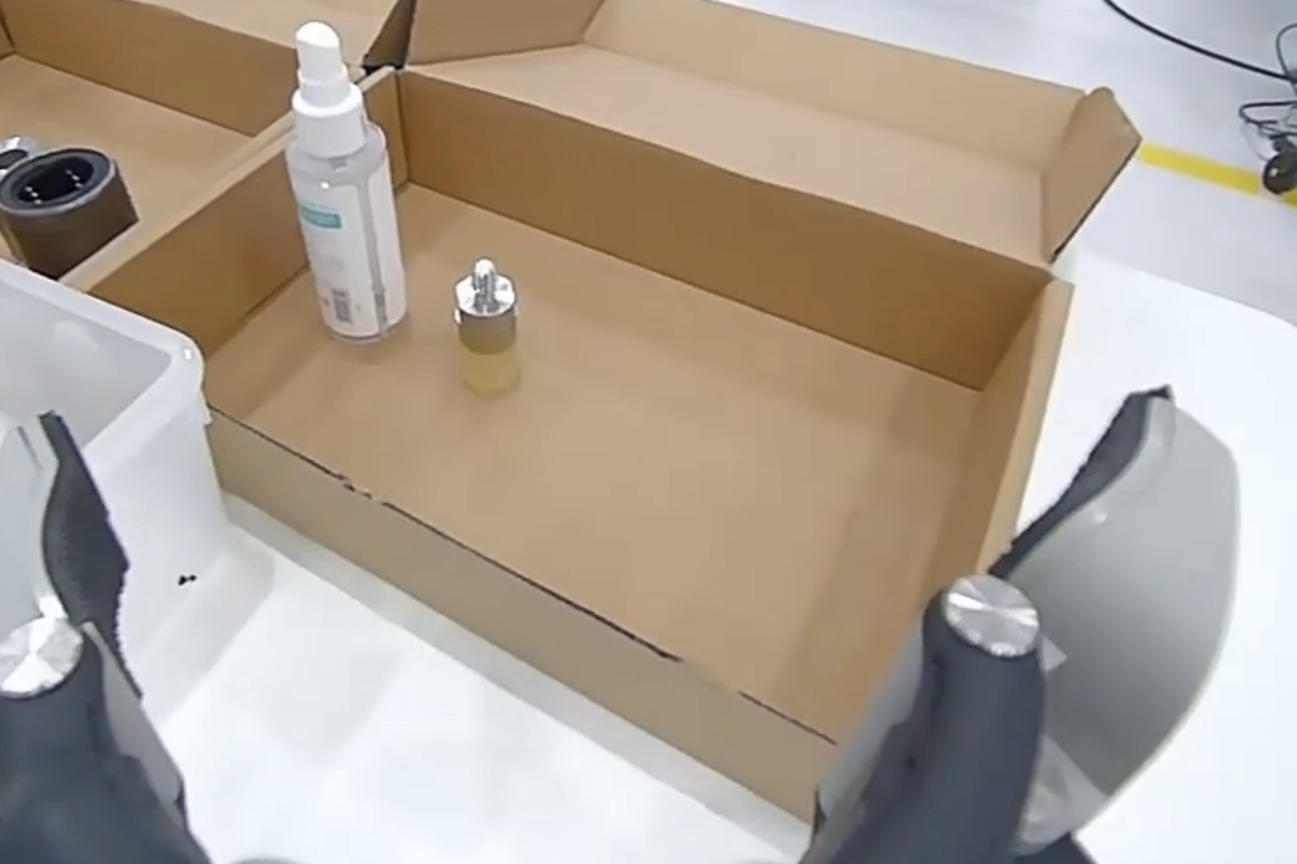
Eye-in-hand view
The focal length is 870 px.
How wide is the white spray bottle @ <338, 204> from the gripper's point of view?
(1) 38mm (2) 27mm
1
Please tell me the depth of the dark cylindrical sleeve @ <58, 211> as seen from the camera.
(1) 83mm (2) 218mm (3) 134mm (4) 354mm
4
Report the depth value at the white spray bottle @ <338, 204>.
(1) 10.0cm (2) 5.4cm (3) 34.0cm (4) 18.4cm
3
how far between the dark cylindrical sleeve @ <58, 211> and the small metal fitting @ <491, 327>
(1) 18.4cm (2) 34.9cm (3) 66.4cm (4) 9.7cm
1
